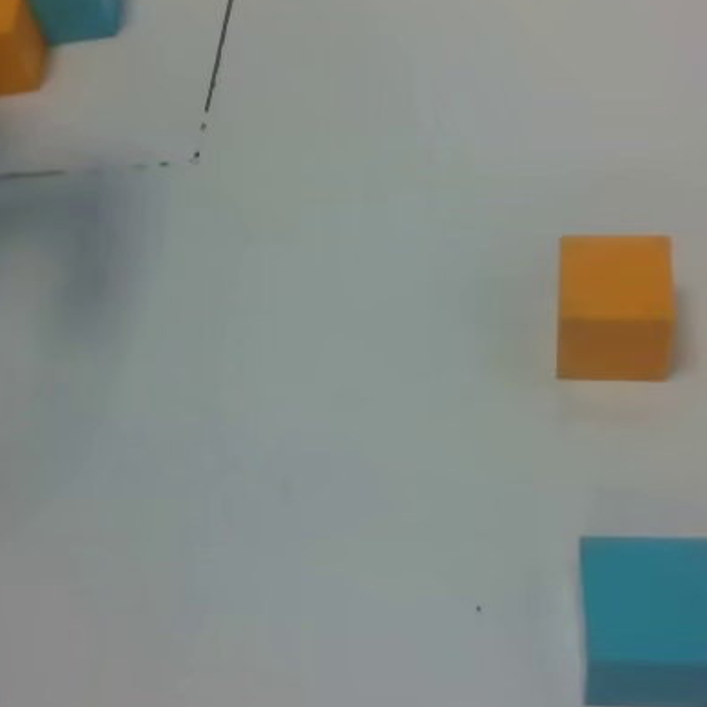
Question: how wide the orange block at column 617, row 281 is (inches)?
Answer: 1.5

Question: Depth reading at the orange block at column 617, row 281 (inches)?
Answer: 15.0

Question: distance the blue cube at column 653, row 597 and the orange block at column 617, row 281
[inches]
Answer: 4.5

Question: Let me know the depth of the blue cube at column 653, row 597. [inches]
Answer: 12.5

